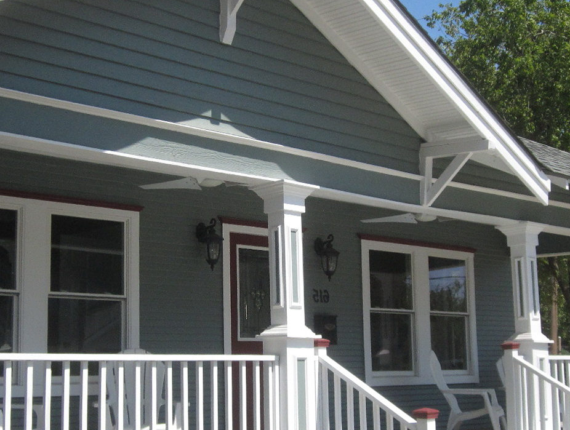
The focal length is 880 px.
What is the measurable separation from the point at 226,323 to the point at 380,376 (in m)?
2.42

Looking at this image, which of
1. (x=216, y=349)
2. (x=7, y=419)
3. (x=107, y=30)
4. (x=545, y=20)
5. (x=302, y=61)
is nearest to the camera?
(x=7, y=419)

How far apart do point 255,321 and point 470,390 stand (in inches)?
106

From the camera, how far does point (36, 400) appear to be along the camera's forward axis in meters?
7.28

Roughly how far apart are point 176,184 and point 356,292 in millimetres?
3068

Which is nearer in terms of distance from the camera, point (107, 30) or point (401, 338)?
point (107, 30)

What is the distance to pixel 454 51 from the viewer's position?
72.3 ft

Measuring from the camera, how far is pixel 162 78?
6196mm

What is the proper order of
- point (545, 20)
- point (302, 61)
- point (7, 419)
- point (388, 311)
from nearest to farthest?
point (7, 419) < point (302, 61) < point (388, 311) < point (545, 20)

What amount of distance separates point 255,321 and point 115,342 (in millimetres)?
1711

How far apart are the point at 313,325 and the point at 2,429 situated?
175 inches

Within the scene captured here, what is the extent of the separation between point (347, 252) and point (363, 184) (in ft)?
8.47

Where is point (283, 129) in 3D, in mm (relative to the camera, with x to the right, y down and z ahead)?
(-13, -672, 6968)

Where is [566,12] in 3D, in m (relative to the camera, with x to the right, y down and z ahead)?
(5.91, -4.25, 18.84)

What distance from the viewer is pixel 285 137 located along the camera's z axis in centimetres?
697

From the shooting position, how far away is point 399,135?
8.01 m

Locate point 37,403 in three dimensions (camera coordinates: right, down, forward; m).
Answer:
(-2.07, 1.57, 7.27)

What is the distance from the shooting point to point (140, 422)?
6.74 meters

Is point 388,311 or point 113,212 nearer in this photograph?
point 113,212

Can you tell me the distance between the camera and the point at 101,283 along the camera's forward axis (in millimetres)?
7821

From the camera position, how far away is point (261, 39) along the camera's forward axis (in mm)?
6947

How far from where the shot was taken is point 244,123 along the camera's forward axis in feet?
22.0
